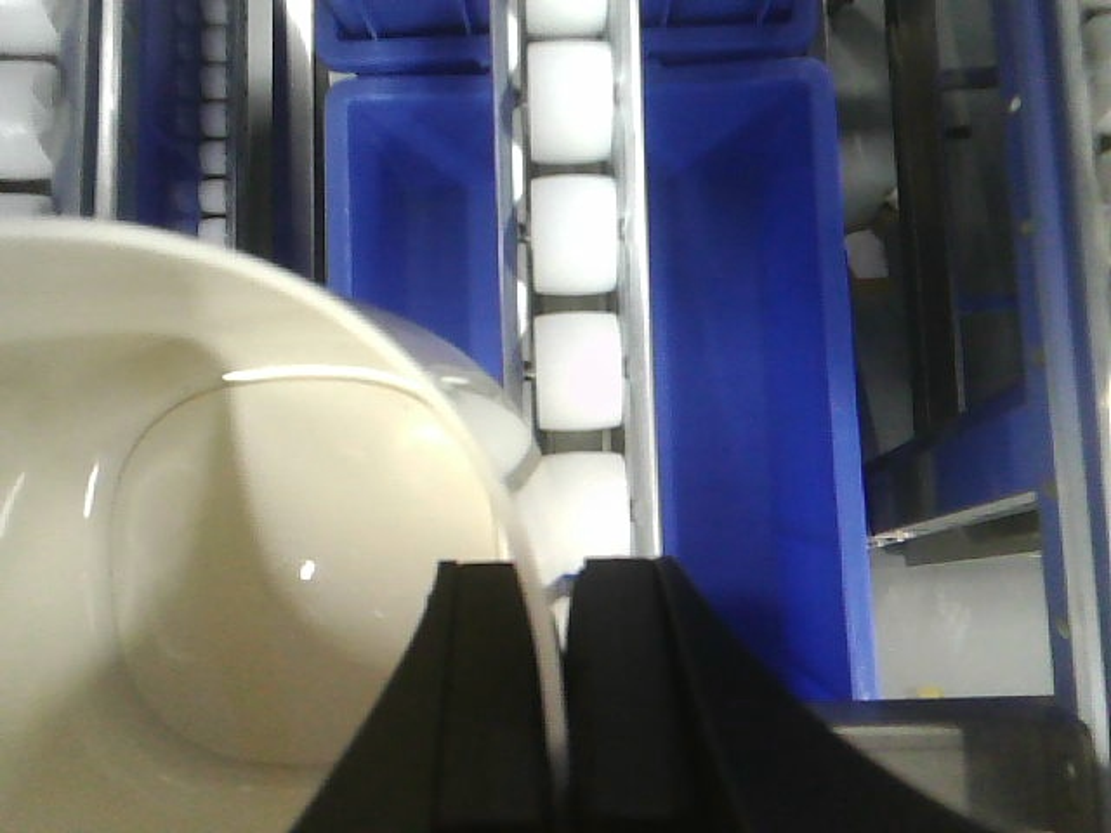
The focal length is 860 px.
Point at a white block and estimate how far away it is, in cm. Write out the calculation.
Position in the image: (573, 209)
Endpoints: (574, 176), (574, 294)
Apparent size = 294 - 176 = 118 px
Real size ~ 3.2 cm
Depth = focal length * real size / apparent size = 860 * 3.2 / 118 = 23.3 cm
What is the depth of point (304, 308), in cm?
13.7
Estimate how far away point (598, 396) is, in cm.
21.6
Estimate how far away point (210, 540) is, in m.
0.17
